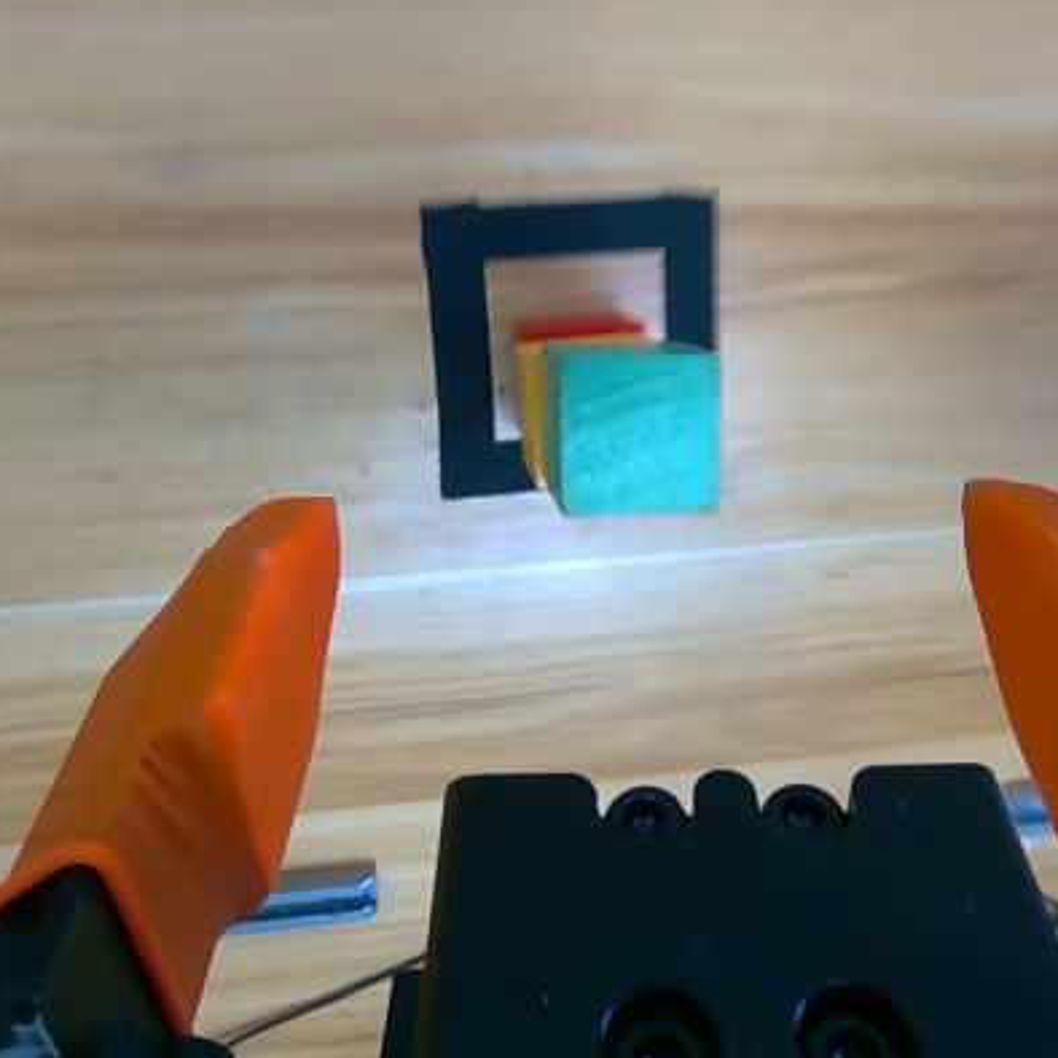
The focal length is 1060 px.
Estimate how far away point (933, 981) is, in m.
0.064
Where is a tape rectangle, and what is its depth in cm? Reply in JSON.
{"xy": [468, 353], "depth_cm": 37.1}
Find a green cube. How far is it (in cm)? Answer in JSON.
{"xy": [632, 428], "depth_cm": 26.2}
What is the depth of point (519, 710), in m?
0.402
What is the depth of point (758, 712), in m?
0.418
